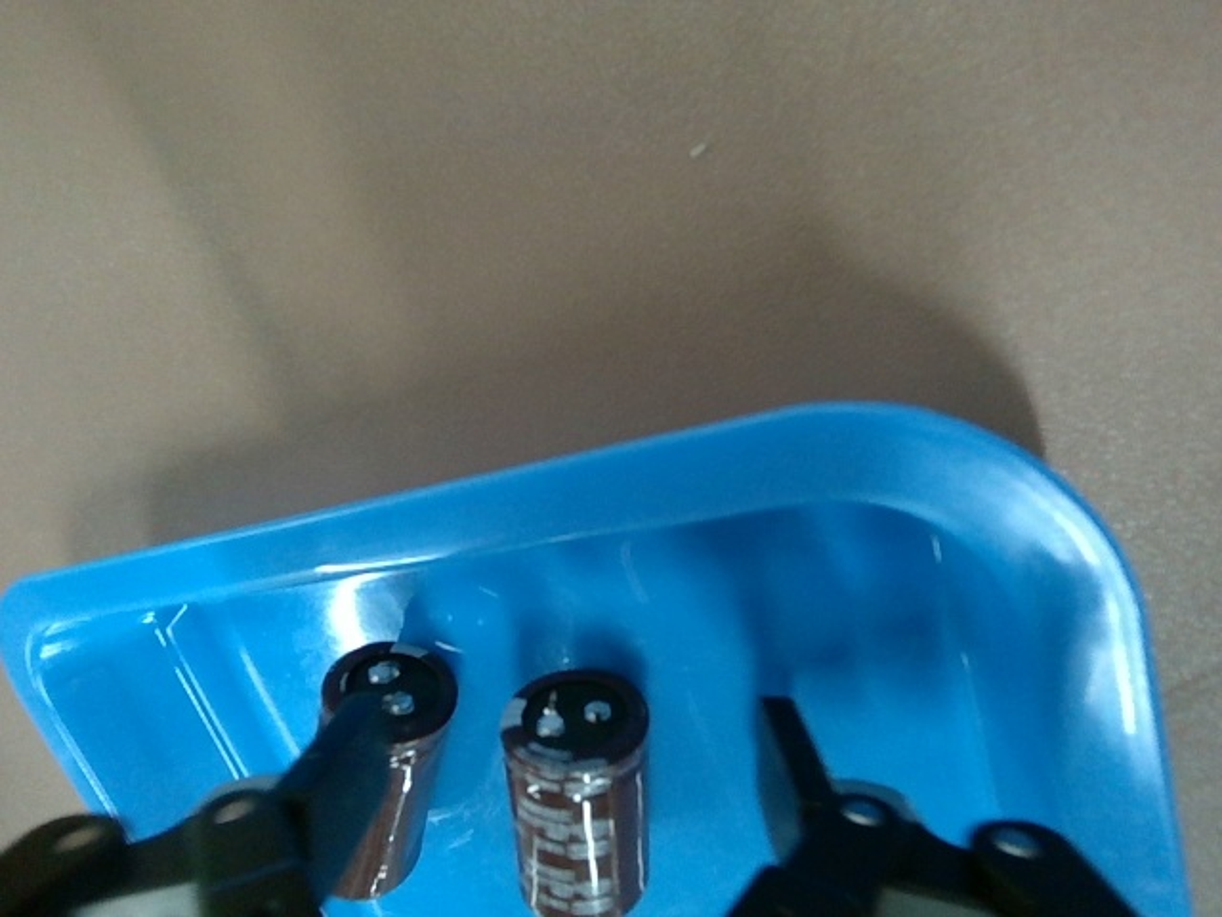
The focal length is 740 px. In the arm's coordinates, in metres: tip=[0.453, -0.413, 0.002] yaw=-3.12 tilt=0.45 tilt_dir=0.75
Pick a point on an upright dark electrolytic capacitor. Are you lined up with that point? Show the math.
Upright dark electrolytic capacitor: pixel (571, 801)
Where the gripper would land: (570, 746)
Gap right in the image ≈ 0.009 m
Gap up in the image ≈ 0.009 m, ignoring height (the point only appears below the landing spot because of the viewpoint)
Image right, in the arm's axes = (cos(yaw), sin(yaw)) = (cos(-3.12), sin(-3.12)) = (-1.000, -0.022)
Image up, in the arm's axes = (-sin(yaw), cos(yaw)) = (0.022, -1.000)
Move = gap right × image right + gap up × image up = 0.009 × (-1.000, -0.022) + 0.009 × (0.022, -1.000) = (-0.009, -0.009) m
Target = tip + move = (0.453, -0.413) + (-0.009, -0.009) = (0.444, -0.422) m
Distance to move = √((-0.009)² + (-0.009)²) = 0.013 m
Lined up (within 0.02 m)? 0.013 < 0.02, so yes
